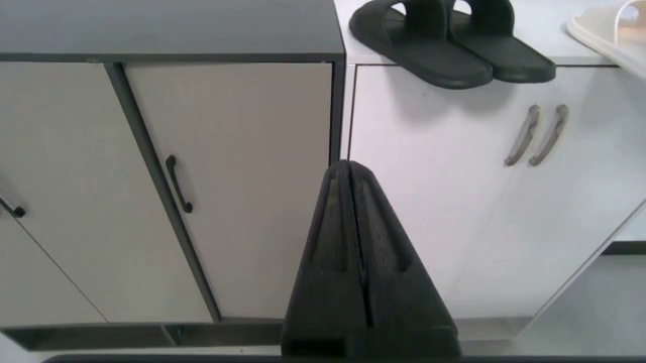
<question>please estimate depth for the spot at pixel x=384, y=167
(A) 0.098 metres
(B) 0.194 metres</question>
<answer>B</answer>
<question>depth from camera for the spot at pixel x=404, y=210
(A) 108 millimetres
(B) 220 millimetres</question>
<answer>B</answer>
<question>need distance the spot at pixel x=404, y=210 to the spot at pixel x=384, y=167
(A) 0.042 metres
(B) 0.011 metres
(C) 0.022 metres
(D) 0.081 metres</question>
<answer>A</answer>
